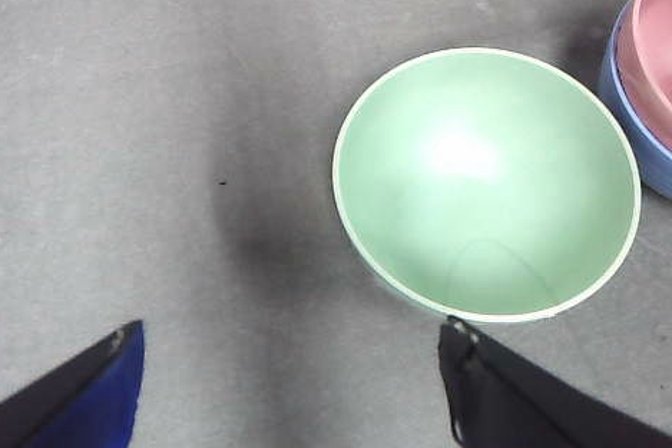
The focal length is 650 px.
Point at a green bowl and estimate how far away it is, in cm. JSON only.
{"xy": [487, 178], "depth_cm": 39.5}
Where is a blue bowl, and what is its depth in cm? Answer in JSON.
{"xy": [665, 172], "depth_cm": 34.4}
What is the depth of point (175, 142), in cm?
42.9
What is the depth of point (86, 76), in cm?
45.3
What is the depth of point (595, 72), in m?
0.433
